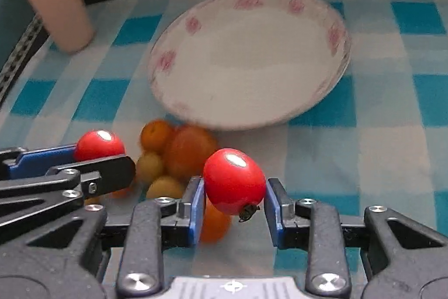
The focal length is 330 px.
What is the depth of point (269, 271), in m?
0.193
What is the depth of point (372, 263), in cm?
7.6
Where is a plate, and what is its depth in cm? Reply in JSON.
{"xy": [249, 58], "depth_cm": 30.7}
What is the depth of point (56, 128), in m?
0.311
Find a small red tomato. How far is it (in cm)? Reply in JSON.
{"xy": [234, 182], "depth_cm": 13.1}
